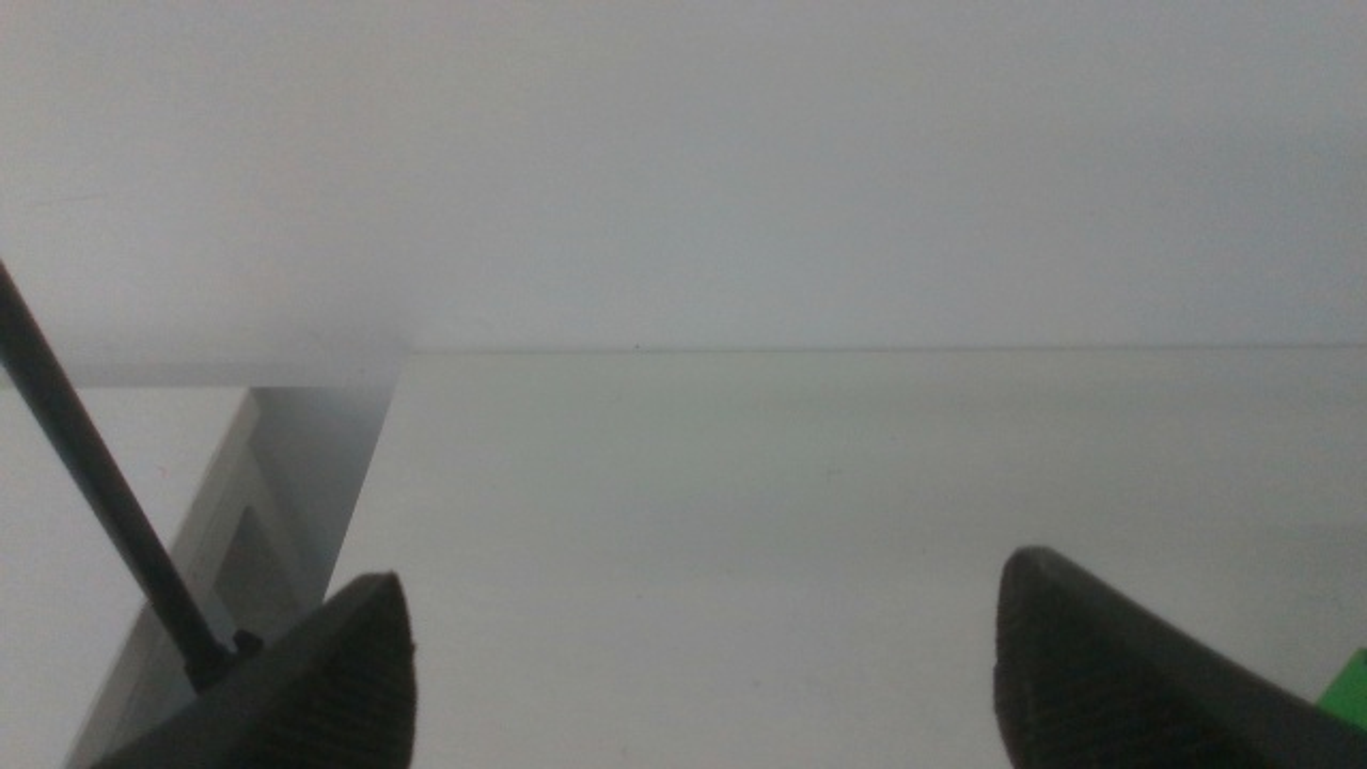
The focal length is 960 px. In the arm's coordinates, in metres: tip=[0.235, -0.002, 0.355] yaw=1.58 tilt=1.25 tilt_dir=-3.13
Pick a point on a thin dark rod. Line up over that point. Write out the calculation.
Thin dark rod: at (26, 353)
Going straight down, the gripper lands: below the image
Error right in the image ≈ -0.265 m
Error up in the image ≈ 0.236 m
Image right, in the arm's axes = (cos(yaw), sin(yaw)) = (cos(1.58), sin(1.58)) = (-0.009, 1.000)
Image up, in the arm's axes = (-sin(yaw), cos(yaw)) = (-1.000, -0.009)
Move = error right * image right + error up * image up = -0.265 * (-0.009, 1.000) + 0.236 * (-1.000, -0.009) = (-0.234, -0.267) m
New position = tip + move = (0.235, -0.002) + (-0.234, -0.267) = (0.001, -0.269) m
Length of the move = sqrt((-0.234)^2 + (-0.267)^2) = 0.355 m
Already lined up (within 0.02 m)? 0.355 >= 0.02, so no
